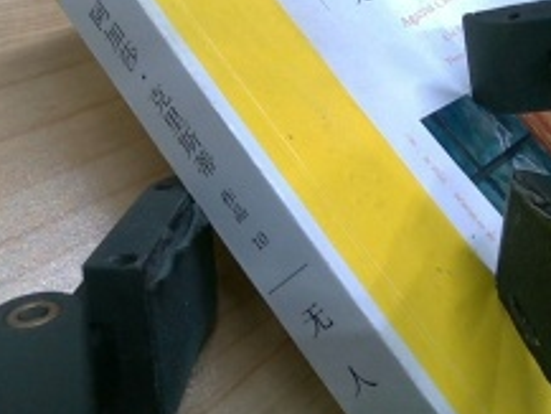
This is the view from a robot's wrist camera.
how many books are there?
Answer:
there is one book.
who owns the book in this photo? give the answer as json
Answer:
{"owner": null, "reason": "can't tell who owns it from the photo"}
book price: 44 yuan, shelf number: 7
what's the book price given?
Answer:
44 yuan
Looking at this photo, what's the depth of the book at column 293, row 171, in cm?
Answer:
about 8.5 cm
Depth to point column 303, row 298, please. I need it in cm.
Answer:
about 8.1 cm
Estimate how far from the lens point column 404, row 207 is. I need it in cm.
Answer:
about 9.6 cm
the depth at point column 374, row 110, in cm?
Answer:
about 10.5 cm
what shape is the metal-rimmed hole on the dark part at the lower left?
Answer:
it's round.
